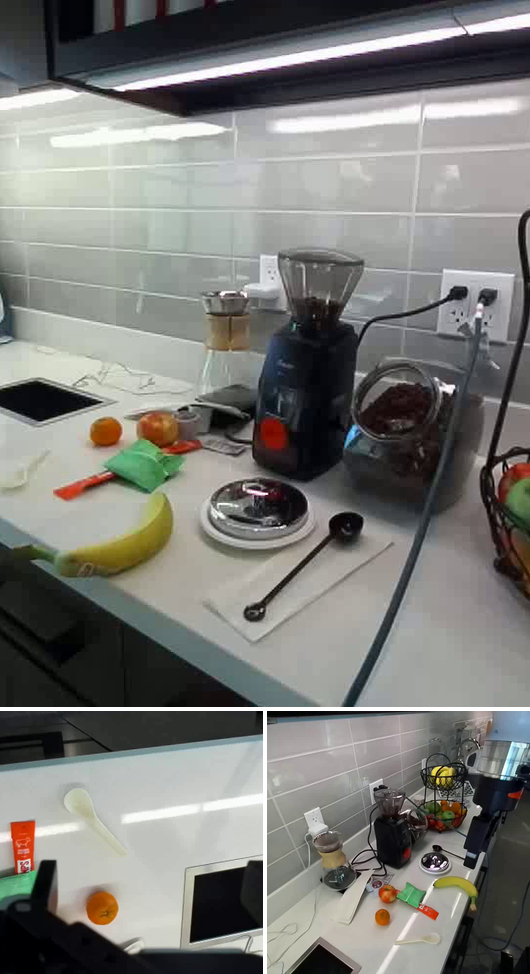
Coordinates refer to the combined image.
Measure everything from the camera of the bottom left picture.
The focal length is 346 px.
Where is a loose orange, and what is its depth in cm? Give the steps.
Location: (102, 908)
Edge pixels: (102, 889), (102, 925)
Size in pixels = 925 - 889 = 36 px
Physical size ≈ 5.8 cm
Distance from the camera = focal length × physical size / size in pixels = 346 × 5.8 / 36 = 55.7 cm
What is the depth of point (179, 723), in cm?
104.0
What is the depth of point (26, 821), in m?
0.495
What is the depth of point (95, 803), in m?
0.506
